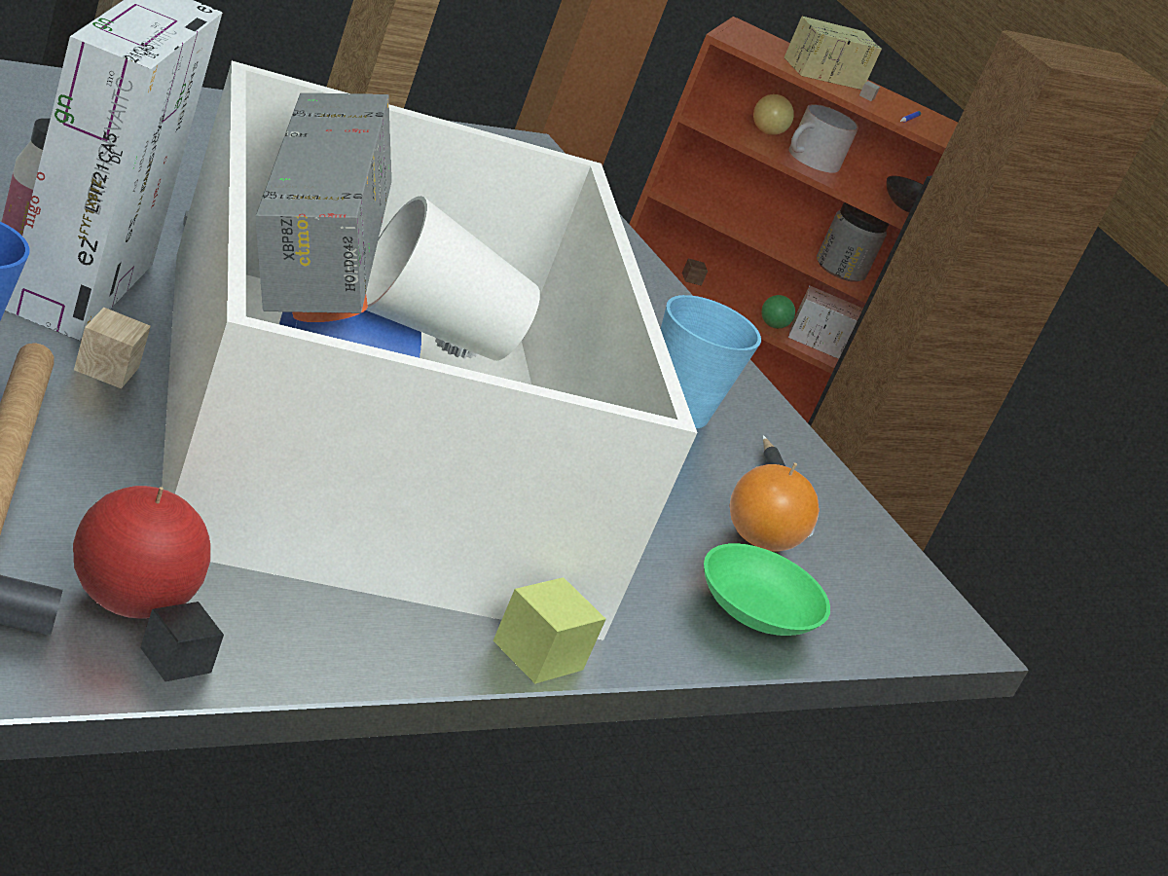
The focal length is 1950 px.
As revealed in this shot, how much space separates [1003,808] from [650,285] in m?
1.362

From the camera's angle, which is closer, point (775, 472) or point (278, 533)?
point (278, 533)

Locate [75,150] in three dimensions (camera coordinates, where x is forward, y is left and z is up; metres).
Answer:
(1.323, 0.345, 0.195)

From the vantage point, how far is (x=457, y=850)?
7.793ft

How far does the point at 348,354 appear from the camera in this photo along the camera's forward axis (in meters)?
1.159

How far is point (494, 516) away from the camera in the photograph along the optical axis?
4.061 ft

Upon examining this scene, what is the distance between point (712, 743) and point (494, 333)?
4.783 feet

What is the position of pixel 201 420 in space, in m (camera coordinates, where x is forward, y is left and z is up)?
(1.169, 0.229, 0.010)

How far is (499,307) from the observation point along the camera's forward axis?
1391 mm

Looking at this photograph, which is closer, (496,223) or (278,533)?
(278,533)

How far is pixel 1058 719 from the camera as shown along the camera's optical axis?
123.02 inches

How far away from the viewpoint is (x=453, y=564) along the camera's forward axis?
49.34 inches

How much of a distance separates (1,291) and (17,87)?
0.465 m

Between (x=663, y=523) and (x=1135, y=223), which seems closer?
(x=663, y=523)

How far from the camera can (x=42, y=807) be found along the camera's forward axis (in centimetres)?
219.4

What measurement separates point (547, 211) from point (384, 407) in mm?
422

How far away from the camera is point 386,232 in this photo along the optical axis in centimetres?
142.8

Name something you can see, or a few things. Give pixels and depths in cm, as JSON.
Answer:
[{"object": "box", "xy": [325, 204], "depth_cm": 127.6}]
